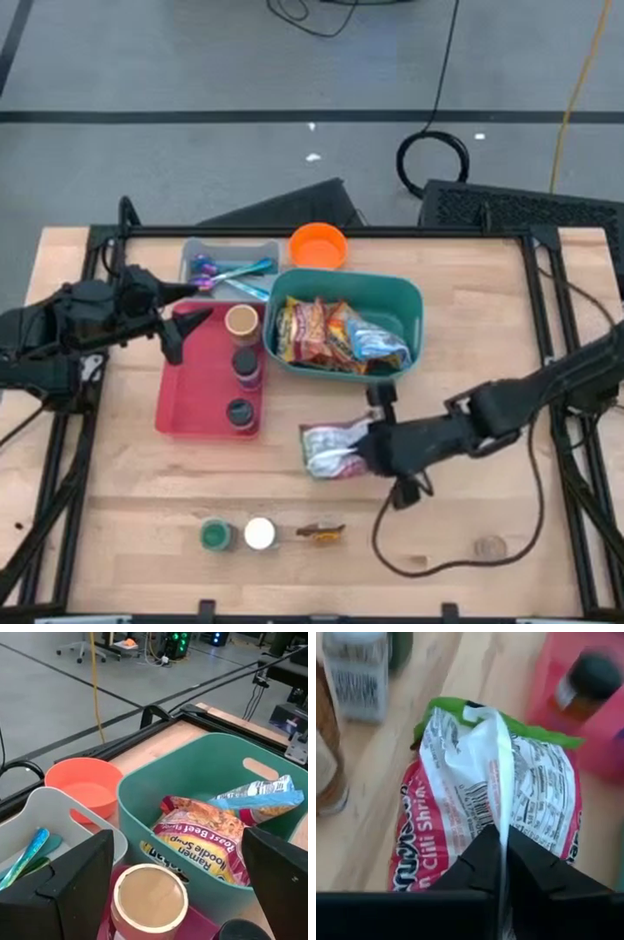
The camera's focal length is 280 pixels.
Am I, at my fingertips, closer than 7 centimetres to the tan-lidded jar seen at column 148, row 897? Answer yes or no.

no

